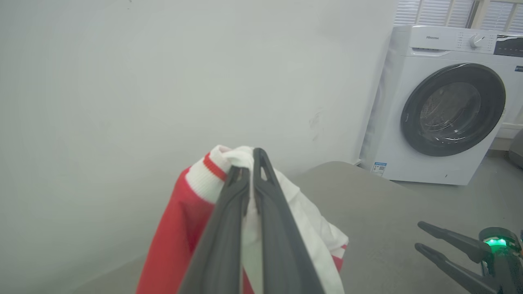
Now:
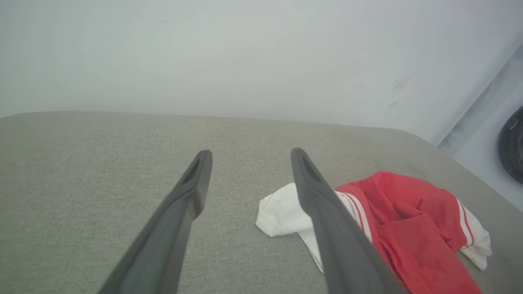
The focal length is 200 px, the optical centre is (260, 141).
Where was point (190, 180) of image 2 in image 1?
moved
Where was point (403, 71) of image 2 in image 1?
[323, 118]
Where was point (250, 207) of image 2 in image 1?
out of view
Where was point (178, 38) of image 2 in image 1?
[99, 177]
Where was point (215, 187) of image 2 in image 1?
out of view
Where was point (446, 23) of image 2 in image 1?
[342, 71]
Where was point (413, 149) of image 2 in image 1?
[357, 197]
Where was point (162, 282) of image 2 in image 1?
on the gripper
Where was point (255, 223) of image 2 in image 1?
out of view
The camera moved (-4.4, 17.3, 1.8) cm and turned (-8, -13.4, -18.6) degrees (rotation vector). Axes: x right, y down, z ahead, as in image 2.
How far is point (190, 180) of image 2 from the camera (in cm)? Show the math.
In image 1: it moved, so can't triangulate
Depth by eye ≈ 8.3 cm
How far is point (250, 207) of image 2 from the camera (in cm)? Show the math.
In image 1: out of view, so can't triangulate
Depth by eye ≈ 26.3 cm
